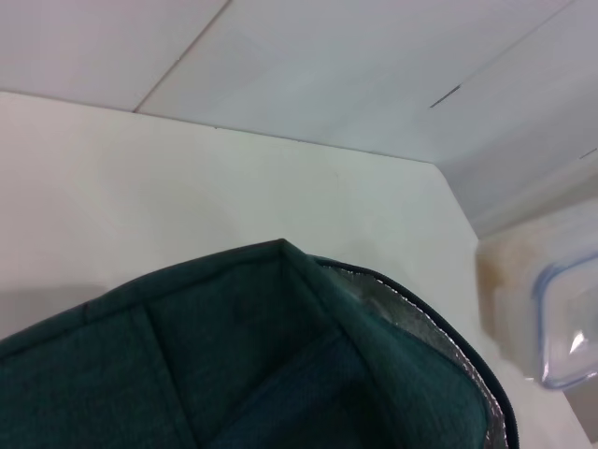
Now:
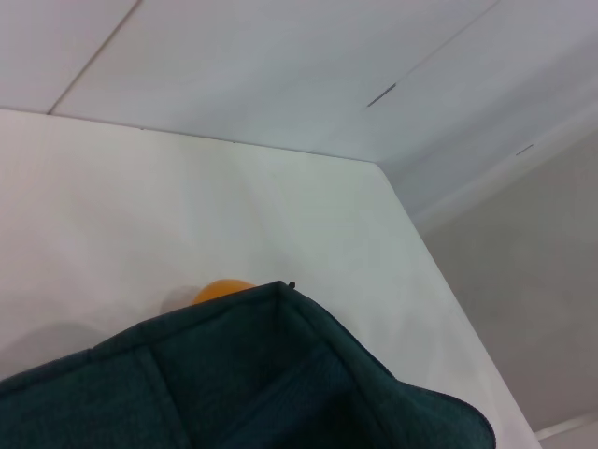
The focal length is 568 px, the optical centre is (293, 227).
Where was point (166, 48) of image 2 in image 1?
[243, 51]
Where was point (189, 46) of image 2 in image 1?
[264, 50]
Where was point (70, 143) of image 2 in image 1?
[152, 140]
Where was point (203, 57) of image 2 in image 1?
[276, 60]
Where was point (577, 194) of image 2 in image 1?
out of view
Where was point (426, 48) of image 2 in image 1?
[492, 50]
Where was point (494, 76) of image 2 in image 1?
[560, 78]
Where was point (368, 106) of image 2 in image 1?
[430, 107]
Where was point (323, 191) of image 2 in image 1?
[382, 190]
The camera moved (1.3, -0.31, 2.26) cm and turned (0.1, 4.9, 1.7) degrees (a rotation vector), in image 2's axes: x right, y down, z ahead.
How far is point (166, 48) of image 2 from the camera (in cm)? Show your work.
In image 1: (243, 51)
Lens distortion: small
With the camera's turn undone = (243, 51) rotated by (-0.1, -4.9, -1.7) degrees = (188, 52)
Parallax in x = 188 - 166 = 22 px
Pixels from centre = 188 - 293 = -105 px
Depth = (focal length * move right - pixels from centre * move ahead) / parallax = (568 * 1.3 - (-105) * 2.26) / 22 = (738.4 - (-237.3)) / 22 = 975.7 / 22 = 44.4 cm
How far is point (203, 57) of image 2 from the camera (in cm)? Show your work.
In image 1: (276, 60)
Lens distortion: small
With the camera's turn undone = (276, 60) rotated by (-0.1, -4.9, -1.7) degrees = (222, 61)
Parallax in x = 222 - 203 = 19 px
Pixels from centre = 222 - 293 = -71 px
Depth = (focal length * move right - pixels from centre * move ahead) / parallax = (568 * 1.3 - (-71) * 2.26) / 19 = (738.4 - (-160.46)) / 19 = 898.86 / 19 = 47.3 cm
